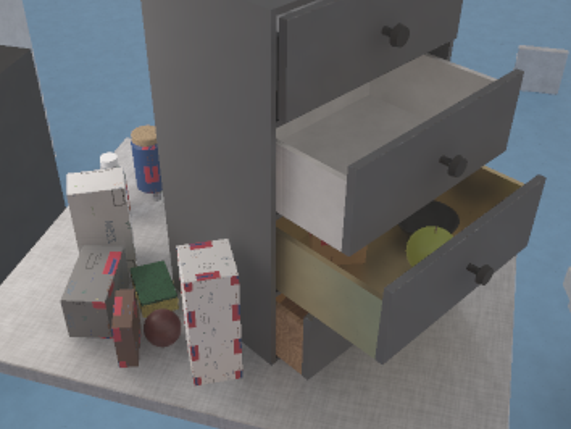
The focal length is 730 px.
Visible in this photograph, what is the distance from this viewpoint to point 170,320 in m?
1.049

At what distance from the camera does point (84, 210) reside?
1112 millimetres

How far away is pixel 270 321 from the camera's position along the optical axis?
0.998m

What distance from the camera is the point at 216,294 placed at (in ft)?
3.026

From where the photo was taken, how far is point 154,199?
53.85 inches

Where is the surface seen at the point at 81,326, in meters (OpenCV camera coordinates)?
(-0.307, 0.169, 1.074)

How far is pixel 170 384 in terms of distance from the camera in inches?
40.14

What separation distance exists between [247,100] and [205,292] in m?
0.254

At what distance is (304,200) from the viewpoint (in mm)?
848

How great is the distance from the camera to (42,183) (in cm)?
225.6

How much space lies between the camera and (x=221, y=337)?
0.972 meters

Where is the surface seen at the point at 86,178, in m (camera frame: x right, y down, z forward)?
(-0.312, -0.057, 1.124)

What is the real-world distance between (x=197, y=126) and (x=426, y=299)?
35.5cm

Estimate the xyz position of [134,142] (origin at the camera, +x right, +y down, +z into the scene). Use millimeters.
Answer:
(-277, -132, 1323)

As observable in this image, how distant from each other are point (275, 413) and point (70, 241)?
20.43 inches
